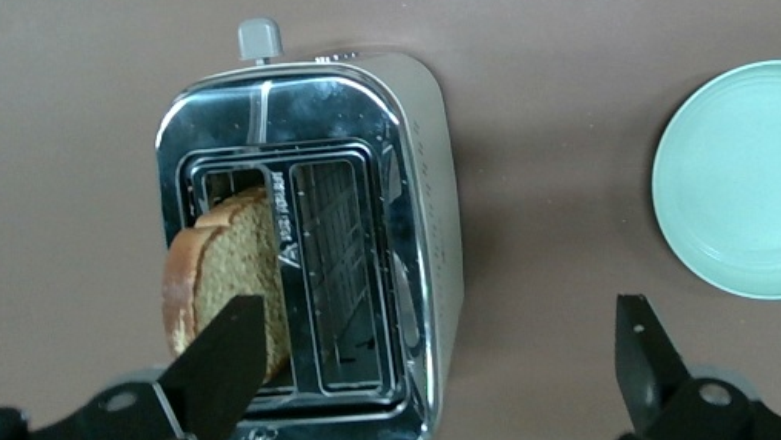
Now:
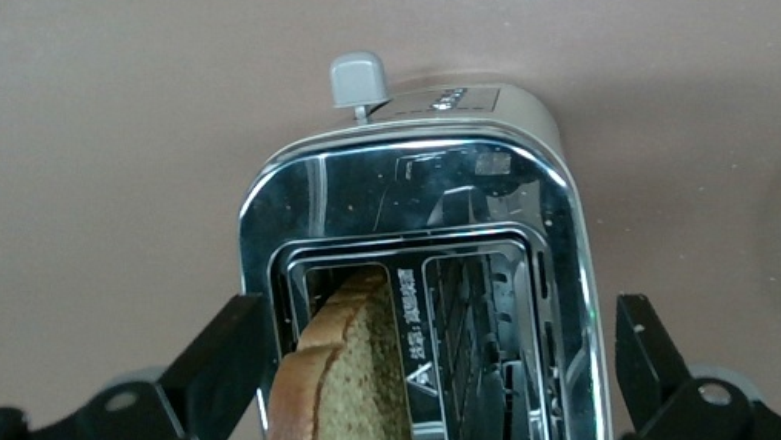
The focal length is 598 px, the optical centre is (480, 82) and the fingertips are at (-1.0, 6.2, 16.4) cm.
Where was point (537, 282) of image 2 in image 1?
[373, 183]
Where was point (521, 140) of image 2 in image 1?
[361, 78]
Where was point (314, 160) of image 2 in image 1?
[211, 91]
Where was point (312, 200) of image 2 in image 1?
[209, 120]
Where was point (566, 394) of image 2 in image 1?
[399, 271]
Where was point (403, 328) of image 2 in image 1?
[275, 217]
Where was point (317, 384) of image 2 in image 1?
[202, 246]
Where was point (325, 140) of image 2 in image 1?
[221, 77]
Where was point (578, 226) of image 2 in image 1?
[405, 142]
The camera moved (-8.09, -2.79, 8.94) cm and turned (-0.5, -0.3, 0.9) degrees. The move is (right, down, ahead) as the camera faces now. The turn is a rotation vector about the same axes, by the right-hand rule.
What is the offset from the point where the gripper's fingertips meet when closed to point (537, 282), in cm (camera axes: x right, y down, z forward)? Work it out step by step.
Match in image 1: (373, 183)
Lens distortion: small
Corrected for the turn = (373, 183) rotated by (0.5, 0.3, -0.9) degrees = (378, 179)
Disparity in x = 378 - 537 = -159 px
Pixels from centre = 378 - 480 = -102 px
Depth = (focal length * move right - pixels from centre * move ahead) / disparity = (598 * (-8.09) - (-102) * 8.94) / (-159) = (-4837.82 - (-911.88)) / (-159) = -3925.94 / (-159) = 24.7 cm
Right of the camera = (x - centre x) * depth / focal length = (537 - 480) * 24.7 / 598 = 2.4 cm
Down from the camera = (y - centre y) * depth / focal length = (282 - 82) * 24.7 / 598 = 8.3 cm
From the fingertips = (right, down, depth) - fingertips = (2.4, 8.3, 24.7) - (-1.0, 6.2, 16.4) = (3.4, 2.1, 8.3) cm
Is that point where the fingertips would close? no
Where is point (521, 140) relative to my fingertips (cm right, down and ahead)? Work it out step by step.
Match in image 1: (361, 78)
Lens distortion: small
Corrected for the turn = (361, 78) rotated by (0.5, 0.3, -0.9) degrees = (364, 75)
Disparity in x = 364 - 521 = -157 px
Pixels from centre = 364 - 480 = -116 px
Depth = (focal length * move right - pixels from centre * move ahead) / disparity = (598 * (-8.09) - (-116) * 8.94) / (-157) = (-4837.82 - (-1037.04)) / (-157) = -3800.78 / (-157) = 24.2 cm
Right of the camera = (x - centre x) * depth / focal length = (521 - 480) * 24.2 / 598 = 1.7 cm
Down from the camera = (y - centre y) * depth / focal length = (140 - 82) * 24.2 / 598 = 2.3 cm
From the fingertips = (right, down, depth) - fingertips = (1.7, 2.3, 24.2) - (-1.0, 6.2, 16.4) = (2.7, -3.9, 7.8) cm
Is that point where the fingertips would close? no
